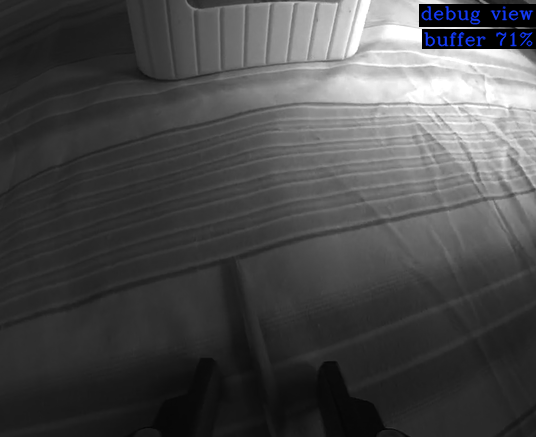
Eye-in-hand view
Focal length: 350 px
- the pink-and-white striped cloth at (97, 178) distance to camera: 161 millimetres.
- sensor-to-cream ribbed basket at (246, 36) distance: 200 millimetres.
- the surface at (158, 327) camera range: 124 millimetres.
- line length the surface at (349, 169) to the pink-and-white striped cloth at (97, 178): 126 millimetres.
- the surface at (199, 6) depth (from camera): 174 millimetres.
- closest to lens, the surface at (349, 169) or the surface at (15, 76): The surface at (349, 169).
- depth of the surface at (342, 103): 205 millimetres.
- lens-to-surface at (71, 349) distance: 115 millimetres.
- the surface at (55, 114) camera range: 187 millimetres.
